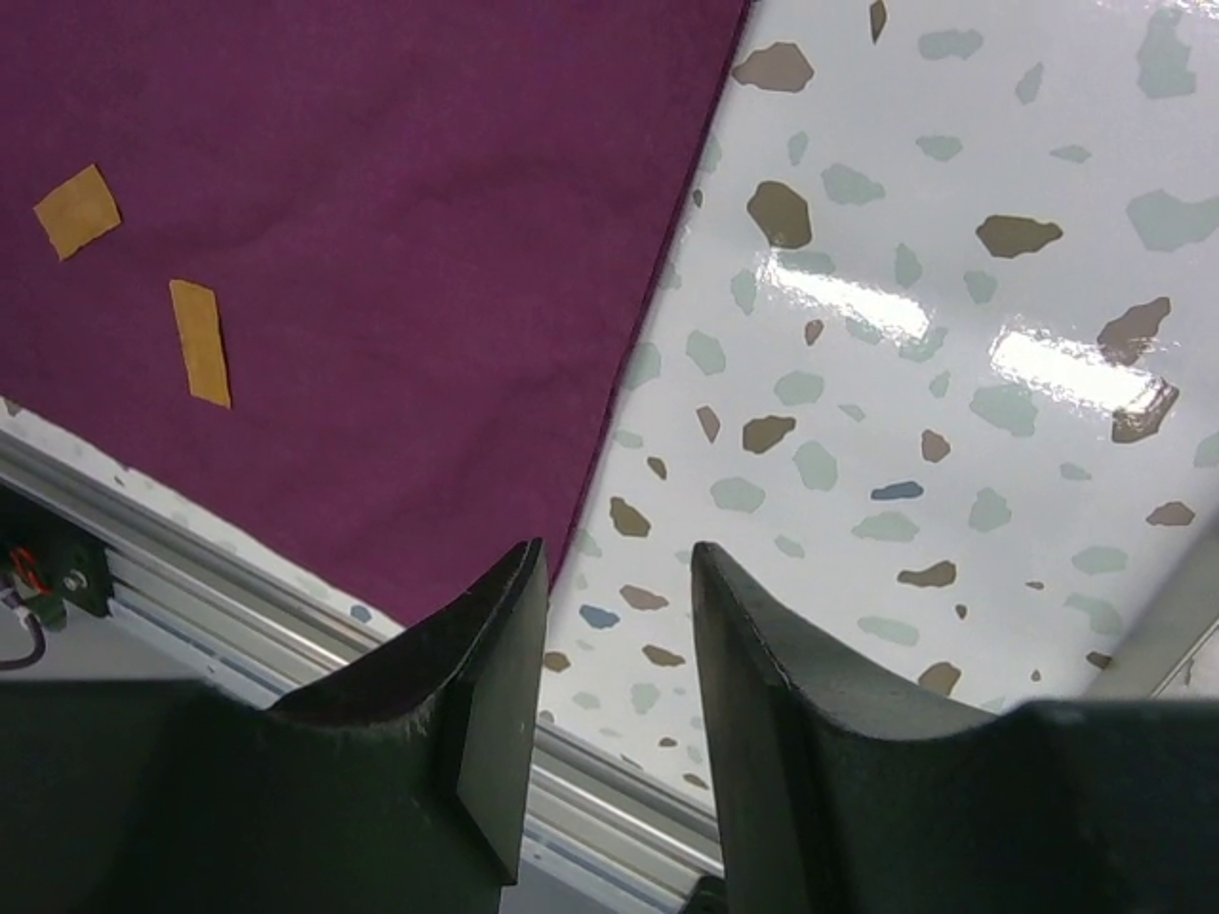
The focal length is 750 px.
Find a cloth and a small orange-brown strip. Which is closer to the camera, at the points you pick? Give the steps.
Cloth: at (421, 195), depth ≈ 25.2 cm
Small orange-brown strip: at (197, 313), depth ≈ 32.5 cm
Depths: 25.2 < 32.5
Closer: cloth
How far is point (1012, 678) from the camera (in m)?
0.259
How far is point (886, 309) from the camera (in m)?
0.215
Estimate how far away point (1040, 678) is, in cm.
25.4
